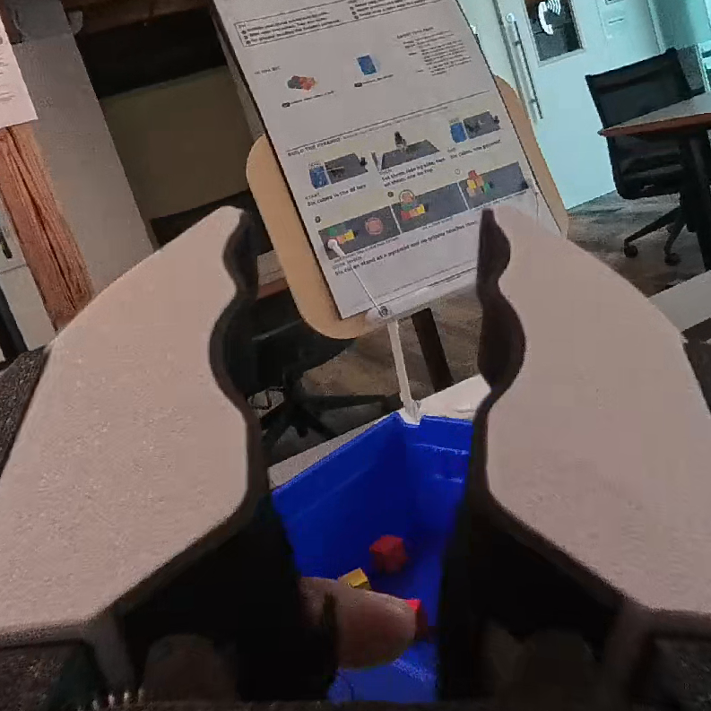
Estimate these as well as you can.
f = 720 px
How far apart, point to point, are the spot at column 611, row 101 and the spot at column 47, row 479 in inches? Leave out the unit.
150.4
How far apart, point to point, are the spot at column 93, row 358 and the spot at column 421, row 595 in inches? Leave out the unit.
20.0
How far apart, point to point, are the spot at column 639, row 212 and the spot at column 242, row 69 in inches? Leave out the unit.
176.4
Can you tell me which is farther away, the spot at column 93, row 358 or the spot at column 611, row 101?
spot at column 611, row 101
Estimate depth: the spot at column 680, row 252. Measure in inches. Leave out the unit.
140.4
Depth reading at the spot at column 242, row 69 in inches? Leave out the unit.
29.1
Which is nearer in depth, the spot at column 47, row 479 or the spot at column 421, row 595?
spot at column 47, row 479
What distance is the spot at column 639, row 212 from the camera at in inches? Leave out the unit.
184.3
